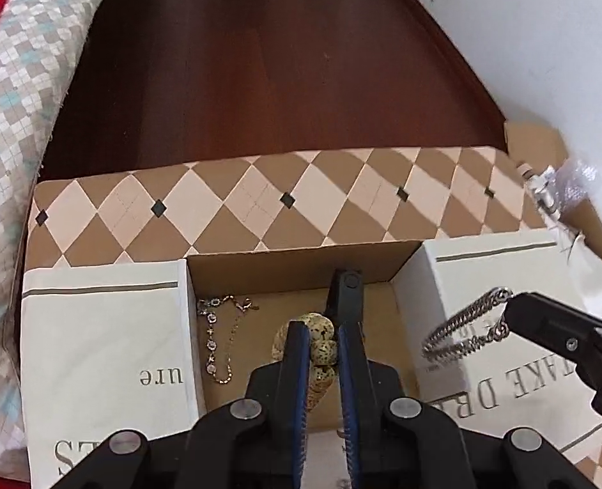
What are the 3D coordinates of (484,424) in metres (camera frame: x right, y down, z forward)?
(0.160, 0.162, 0.294)

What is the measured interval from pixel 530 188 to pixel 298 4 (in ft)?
3.932

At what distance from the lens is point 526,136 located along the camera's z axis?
83.7 cm

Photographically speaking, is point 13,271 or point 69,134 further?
point 69,134

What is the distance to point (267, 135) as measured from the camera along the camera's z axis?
1013mm

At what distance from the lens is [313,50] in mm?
1246

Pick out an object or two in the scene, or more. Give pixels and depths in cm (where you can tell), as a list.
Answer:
- gold chain (222, 339)
- black watch (347, 300): 27.5 cm
- printed tablecloth (119, 218): 33.2 cm

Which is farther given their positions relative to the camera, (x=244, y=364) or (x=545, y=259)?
(x=545, y=259)

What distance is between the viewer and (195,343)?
0.814 feet

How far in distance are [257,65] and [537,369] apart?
1144 millimetres

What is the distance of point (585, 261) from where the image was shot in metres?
0.741

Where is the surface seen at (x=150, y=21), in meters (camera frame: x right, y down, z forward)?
(-0.569, -0.815, 1.207)

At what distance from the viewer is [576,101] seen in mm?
827

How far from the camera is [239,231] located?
0.347 m

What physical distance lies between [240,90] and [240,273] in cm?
93.7

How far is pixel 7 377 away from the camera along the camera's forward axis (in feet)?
0.886

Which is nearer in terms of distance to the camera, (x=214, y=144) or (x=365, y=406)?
(x=365, y=406)

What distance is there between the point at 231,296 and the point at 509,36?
1248 mm
